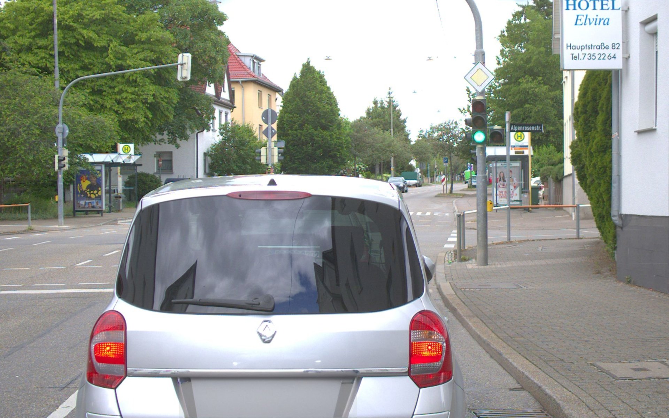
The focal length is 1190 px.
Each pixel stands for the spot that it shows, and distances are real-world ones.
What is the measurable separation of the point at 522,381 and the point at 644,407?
165cm

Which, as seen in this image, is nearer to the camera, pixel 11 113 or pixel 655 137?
pixel 655 137

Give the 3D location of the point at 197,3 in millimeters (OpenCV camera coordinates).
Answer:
(-7692, -11403, 68166)

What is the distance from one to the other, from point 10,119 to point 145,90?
1365 cm

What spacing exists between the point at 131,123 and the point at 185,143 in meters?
6.08

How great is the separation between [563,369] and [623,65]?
7.64 m

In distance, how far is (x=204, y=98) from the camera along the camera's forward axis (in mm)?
69434

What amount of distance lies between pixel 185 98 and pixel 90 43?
5904 millimetres

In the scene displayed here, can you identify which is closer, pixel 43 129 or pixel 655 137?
pixel 655 137

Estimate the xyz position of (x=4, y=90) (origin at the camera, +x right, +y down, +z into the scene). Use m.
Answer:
(-14.01, -4.85, 50.94)

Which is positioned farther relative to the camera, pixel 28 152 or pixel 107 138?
pixel 107 138

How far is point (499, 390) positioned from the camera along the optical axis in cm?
902

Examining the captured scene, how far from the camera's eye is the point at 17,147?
49.3m

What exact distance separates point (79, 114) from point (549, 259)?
31.3 meters

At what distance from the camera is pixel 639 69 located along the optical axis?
52.8 feet

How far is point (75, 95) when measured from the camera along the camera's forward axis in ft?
174

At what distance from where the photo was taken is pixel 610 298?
578 inches

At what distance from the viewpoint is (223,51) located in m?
68.7

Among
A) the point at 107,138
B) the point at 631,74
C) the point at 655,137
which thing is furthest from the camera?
the point at 107,138

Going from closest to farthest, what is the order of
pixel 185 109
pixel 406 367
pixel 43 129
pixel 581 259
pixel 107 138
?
pixel 406 367 < pixel 581 259 < pixel 43 129 < pixel 107 138 < pixel 185 109

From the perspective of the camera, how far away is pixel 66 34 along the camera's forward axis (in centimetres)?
6194

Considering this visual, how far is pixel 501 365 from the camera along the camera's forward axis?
10.2 meters

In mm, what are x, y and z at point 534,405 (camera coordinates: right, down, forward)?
(1428, 1412, 8430)
